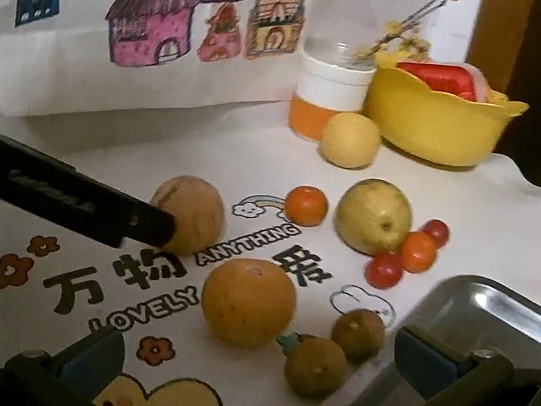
**At the same range, which of the orange at x=305, y=202 or the yellow ball-shaped fruit at x=349, y=144 would return fewer points to a depth camera?**
The orange

**Which one would leave more free room on a small plate if set down on it, the yellow ball-shaped fruit at x=349, y=144 or the orange at x=305, y=202?**
The orange

**If the yellow ball-shaped fruit at x=349, y=144 and the large yellow-green fruit at x=374, y=210 were lined up directly in front of the lens without changing how far each is from it, which would be at least partly hidden, the yellow ball-shaped fruit at x=349, y=144 or the large yellow-green fruit at x=374, y=210?**
The yellow ball-shaped fruit

